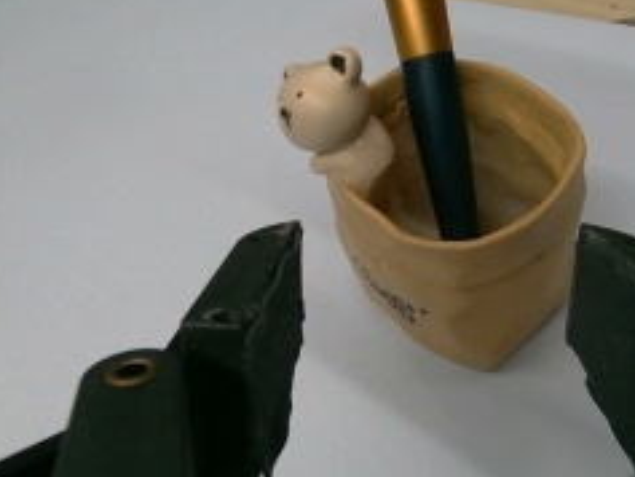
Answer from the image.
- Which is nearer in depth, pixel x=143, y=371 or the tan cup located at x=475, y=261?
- Pixel x=143, y=371
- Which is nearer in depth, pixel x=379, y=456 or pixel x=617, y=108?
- Pixel x=379, y=456
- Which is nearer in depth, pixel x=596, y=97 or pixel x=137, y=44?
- Pixel x=596, y=97
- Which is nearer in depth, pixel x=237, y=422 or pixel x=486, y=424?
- Pixel x=237, y=422
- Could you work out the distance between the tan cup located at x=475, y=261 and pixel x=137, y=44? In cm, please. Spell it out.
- Thirty-four centimetres
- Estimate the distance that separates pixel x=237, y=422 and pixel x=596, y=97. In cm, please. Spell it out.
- Twenty-four centimetres
